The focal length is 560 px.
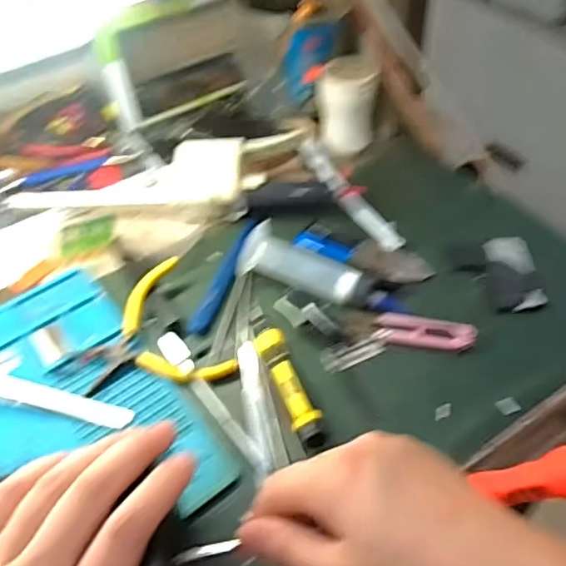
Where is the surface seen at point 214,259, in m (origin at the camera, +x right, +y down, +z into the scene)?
(-0.061, -0.021, 0.496)

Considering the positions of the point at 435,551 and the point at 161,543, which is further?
the point at 161,543

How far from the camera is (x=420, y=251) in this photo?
1.589 ft

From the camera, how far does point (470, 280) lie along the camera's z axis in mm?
460

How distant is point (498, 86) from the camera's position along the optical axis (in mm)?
1220

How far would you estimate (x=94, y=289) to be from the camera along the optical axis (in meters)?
0.48

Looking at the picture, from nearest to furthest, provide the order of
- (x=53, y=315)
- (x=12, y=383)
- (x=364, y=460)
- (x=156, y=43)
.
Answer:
(x=364, y=460) < (x=12, y=383) < (x=53, y=315) < (x=156, y=43)

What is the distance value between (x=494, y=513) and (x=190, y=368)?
9.33 inches

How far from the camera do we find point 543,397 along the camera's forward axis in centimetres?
38.3

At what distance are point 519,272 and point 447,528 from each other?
287 mm

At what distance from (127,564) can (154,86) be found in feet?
1.99

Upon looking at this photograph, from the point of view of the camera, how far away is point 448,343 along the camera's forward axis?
41.3 centimetres

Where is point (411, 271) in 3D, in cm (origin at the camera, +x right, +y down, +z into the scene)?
(10.7, -0.9, 46.9)

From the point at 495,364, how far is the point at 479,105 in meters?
1.03

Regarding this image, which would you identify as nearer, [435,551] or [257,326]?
[435,551]

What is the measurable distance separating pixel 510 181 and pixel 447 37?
0.35 metres

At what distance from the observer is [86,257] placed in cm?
51.5

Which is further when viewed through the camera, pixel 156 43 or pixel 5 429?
pixel 156 43

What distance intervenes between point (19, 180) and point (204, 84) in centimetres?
26.5

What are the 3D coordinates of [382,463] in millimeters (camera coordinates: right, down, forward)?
(44, 79, 247)

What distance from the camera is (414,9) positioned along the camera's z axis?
493mm

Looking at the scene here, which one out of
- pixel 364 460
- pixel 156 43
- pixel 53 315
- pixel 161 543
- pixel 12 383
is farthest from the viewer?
pixel 156 43

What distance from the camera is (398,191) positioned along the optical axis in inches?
21.07
